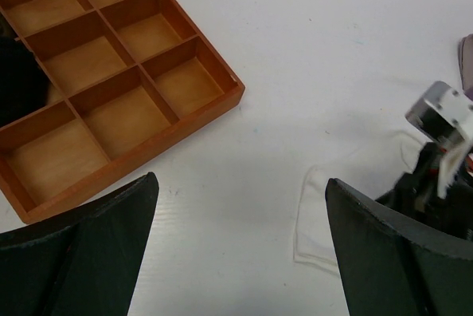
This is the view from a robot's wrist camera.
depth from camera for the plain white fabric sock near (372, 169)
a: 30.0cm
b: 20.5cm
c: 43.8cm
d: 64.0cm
c
